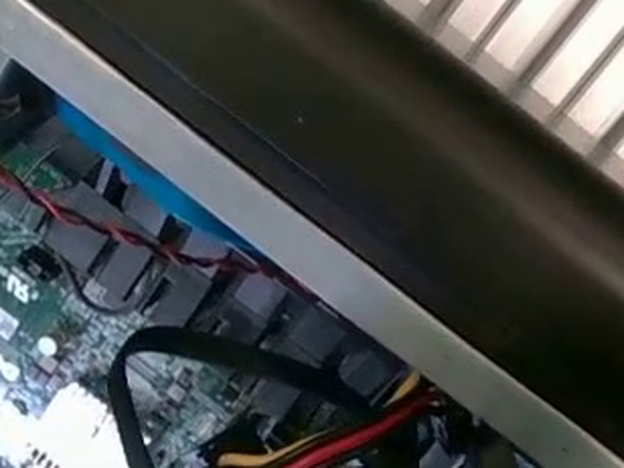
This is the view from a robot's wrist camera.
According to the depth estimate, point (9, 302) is 35.8 centimeters from the camera.
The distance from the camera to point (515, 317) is 14.3 centimeters.
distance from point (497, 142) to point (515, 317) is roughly 3.2 centimeters
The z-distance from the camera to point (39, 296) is 35.3 centimeters.
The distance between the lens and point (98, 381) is 35.6 centimeters.
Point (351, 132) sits 14.1 centimeters from the camera.
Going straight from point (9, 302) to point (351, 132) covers 26.1 centimeters.
